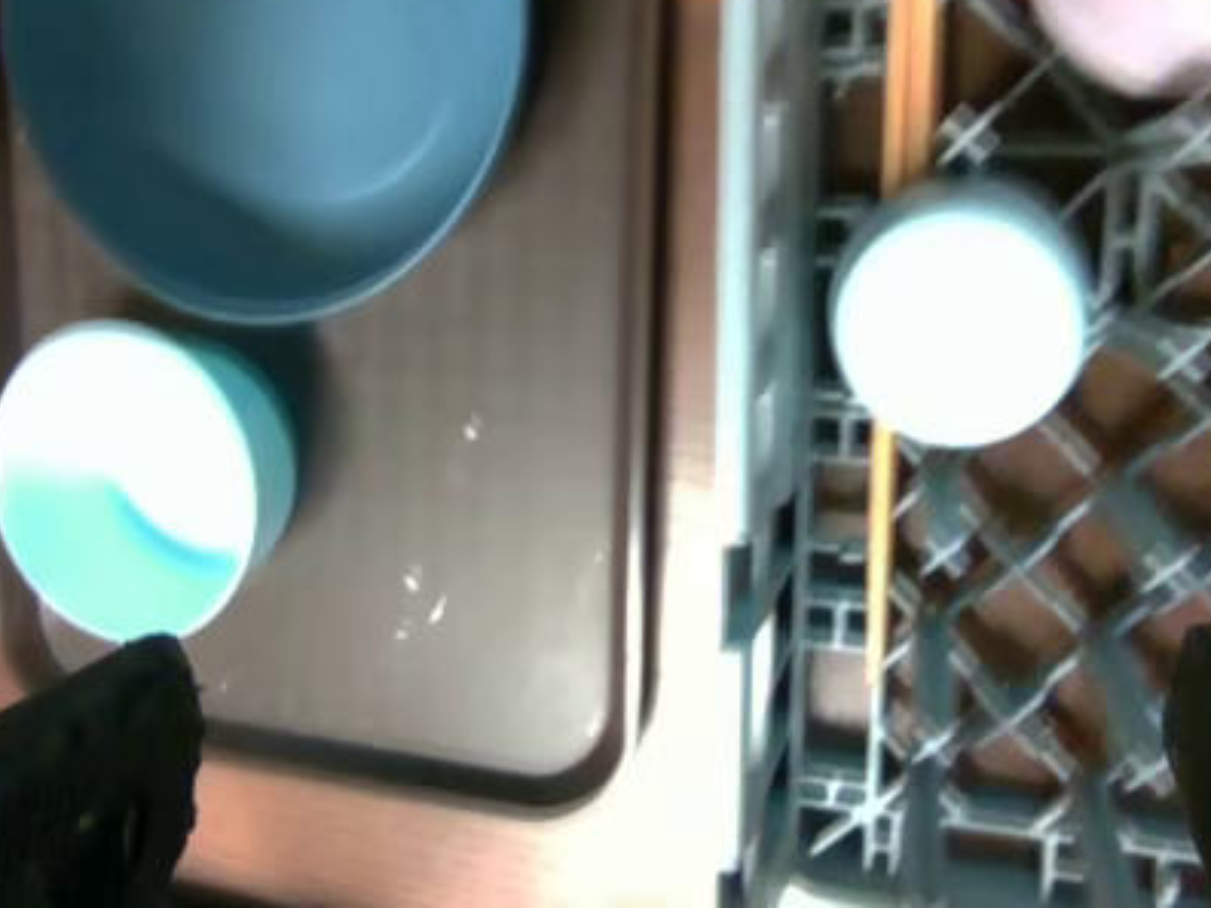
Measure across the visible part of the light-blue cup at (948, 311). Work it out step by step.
Actual size ≈ 5.8 cm
Edges: (830, 311), (1090, 311)
Size in pixels = 1090 − 830 = 260 px
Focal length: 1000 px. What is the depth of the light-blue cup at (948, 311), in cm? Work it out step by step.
Distance from the camera = focal length × actual size / size in pixels = 1000 × 5.8 / 260 = 22.3 cm
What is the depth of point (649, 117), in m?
0.348
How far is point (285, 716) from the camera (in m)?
0.425
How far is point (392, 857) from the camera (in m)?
0.422
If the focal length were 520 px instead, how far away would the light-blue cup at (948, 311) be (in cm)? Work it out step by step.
Distance from the camera = focal length × actual size / size in pixels = 520 × 5.8 / 260 = 11.6 cm
